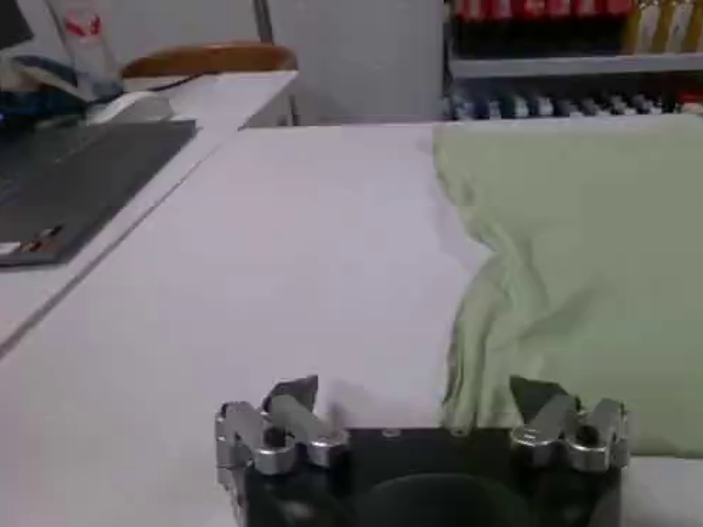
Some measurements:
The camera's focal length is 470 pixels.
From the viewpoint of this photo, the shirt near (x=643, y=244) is 321 millimeters away.
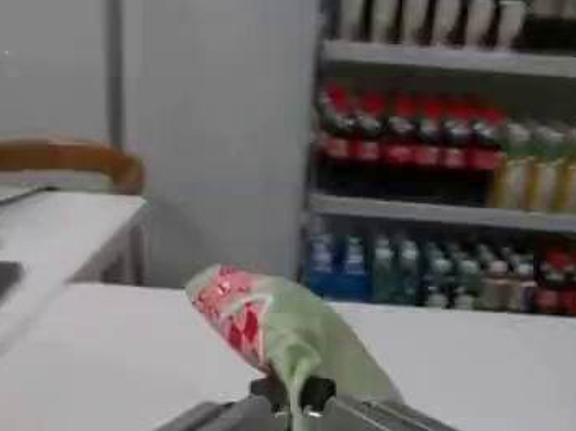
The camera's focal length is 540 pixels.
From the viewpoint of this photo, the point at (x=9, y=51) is 1809 millimeters away.
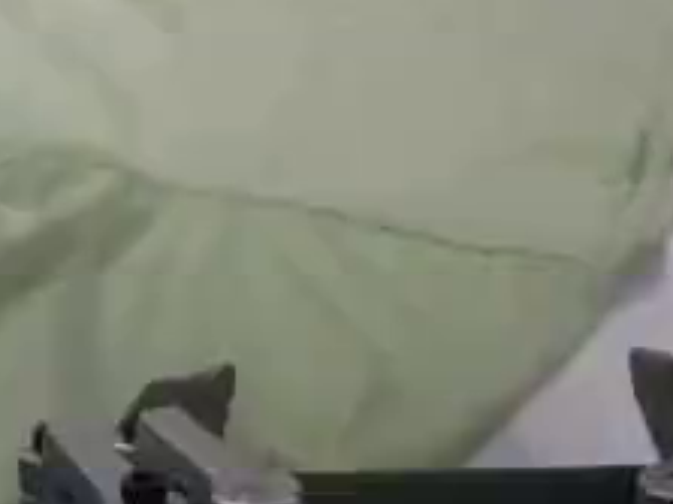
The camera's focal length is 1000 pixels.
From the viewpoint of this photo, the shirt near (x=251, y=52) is 436 millimeters away.
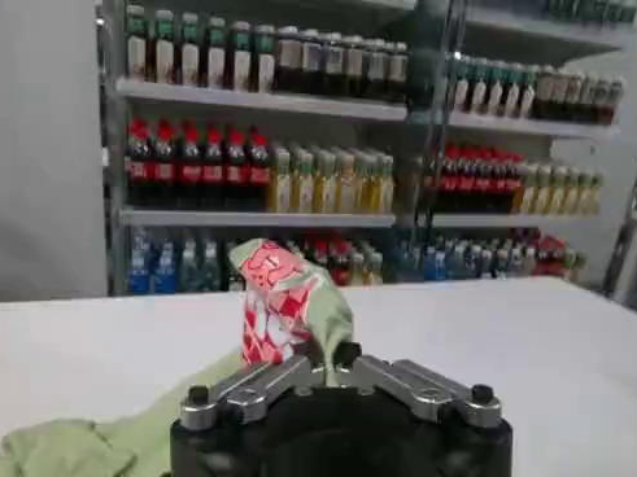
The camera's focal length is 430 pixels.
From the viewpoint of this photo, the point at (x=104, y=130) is 1053 millimeters away.
